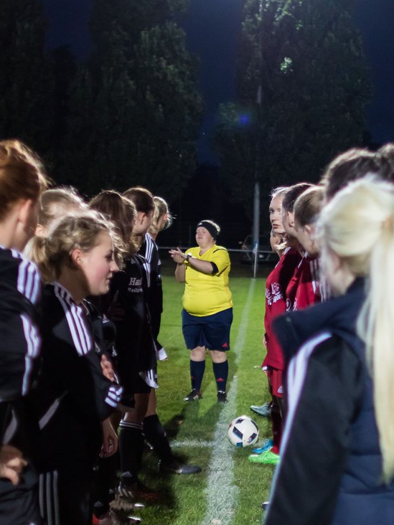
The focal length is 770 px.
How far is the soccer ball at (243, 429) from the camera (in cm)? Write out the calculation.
Endpoints: (243, 414), (243, 448)
Physical size ≈ 28.9 cm
Size in pixels = 448 - 414 = 34 px
Distance = focal length · physical size / size in pixels = 770 · 28.9 / 34 = 654.5 cm
